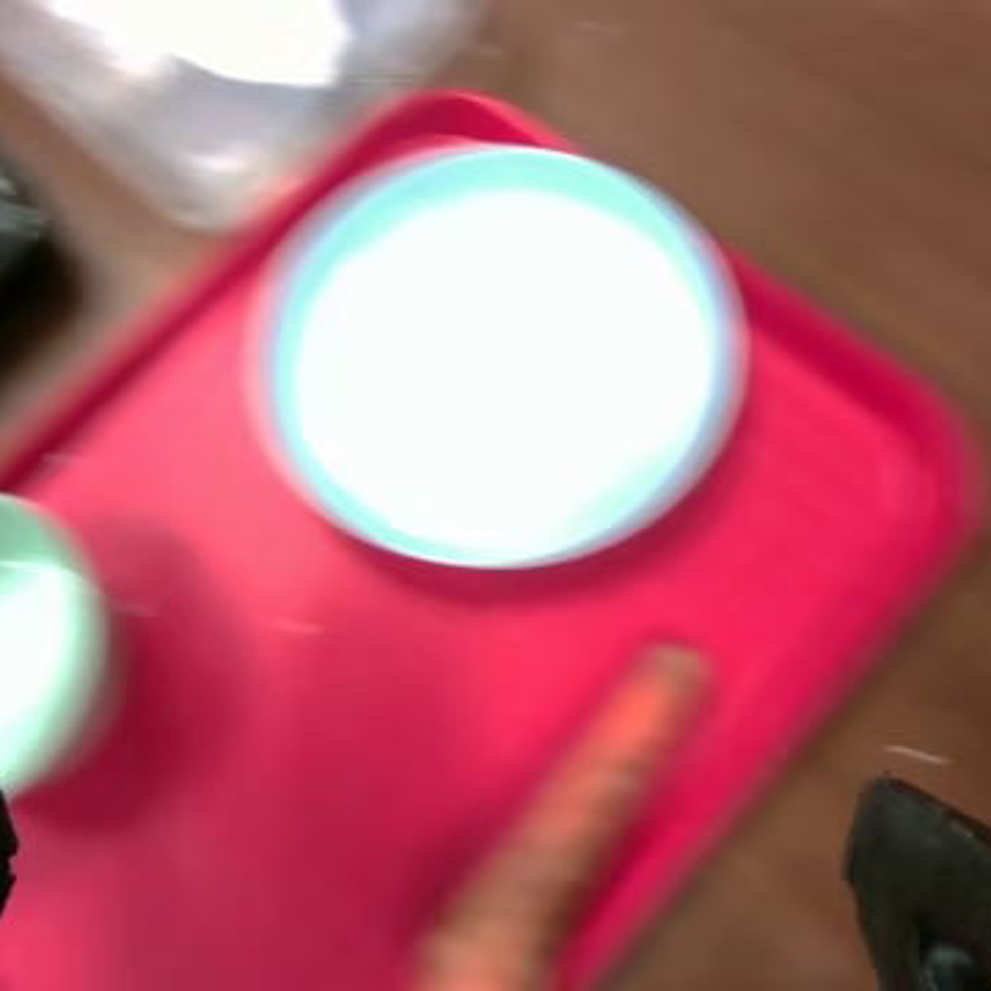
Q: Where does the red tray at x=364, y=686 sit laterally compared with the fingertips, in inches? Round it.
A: 1 in to the left
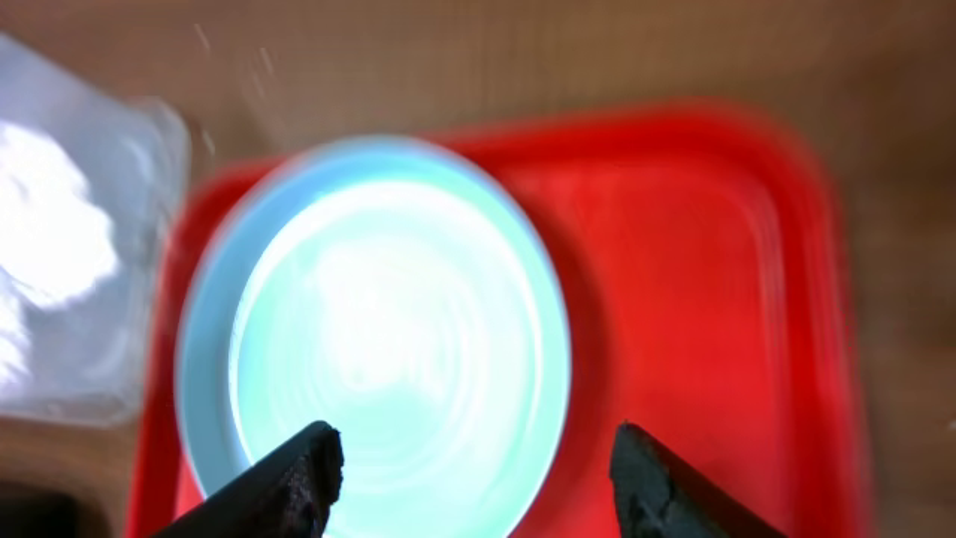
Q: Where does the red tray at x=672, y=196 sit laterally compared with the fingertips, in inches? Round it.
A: 3 in to the right
